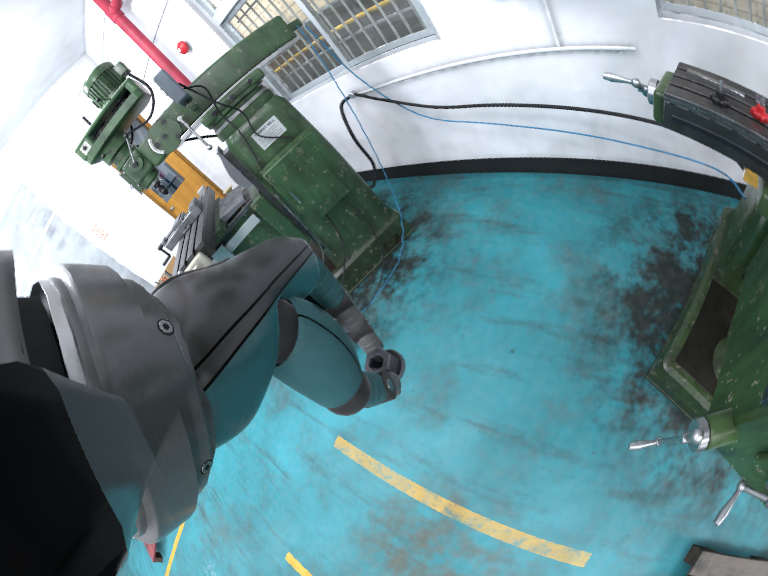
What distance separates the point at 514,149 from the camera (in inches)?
64.17

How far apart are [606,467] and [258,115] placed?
7.373 ft

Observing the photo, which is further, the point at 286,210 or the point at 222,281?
the point at 286,210

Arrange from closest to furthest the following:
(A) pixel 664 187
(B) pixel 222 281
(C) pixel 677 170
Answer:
(B) pixel 222 281
(C) pixel 677 170
(A) pixel 664 187

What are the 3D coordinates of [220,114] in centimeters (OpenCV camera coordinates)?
(-78.3, -83.1, 105.7)

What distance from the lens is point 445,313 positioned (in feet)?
5.06

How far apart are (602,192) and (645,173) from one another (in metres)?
0.35

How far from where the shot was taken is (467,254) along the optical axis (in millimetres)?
1662

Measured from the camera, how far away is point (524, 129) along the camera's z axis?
1453 millimetres

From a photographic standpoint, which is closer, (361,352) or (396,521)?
(396,521)

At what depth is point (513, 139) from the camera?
156.3 centimetres

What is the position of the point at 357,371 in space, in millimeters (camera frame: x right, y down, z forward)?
(-10, 32, 108)

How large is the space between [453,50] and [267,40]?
1.00m

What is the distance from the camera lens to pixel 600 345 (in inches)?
40.31

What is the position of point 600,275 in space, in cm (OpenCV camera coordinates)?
(108.2, -6.2, 116.5)

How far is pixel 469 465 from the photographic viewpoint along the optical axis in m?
1.07

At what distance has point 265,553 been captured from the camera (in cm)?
120.5

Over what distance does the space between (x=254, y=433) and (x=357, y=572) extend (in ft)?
4.00

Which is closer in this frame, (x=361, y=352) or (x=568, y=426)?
(x=568, y=426)

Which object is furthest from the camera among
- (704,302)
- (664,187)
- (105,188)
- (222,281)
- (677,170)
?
(105,188)

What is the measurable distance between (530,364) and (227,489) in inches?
89.65

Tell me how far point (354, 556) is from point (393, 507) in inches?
15.22

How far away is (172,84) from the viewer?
716 mm
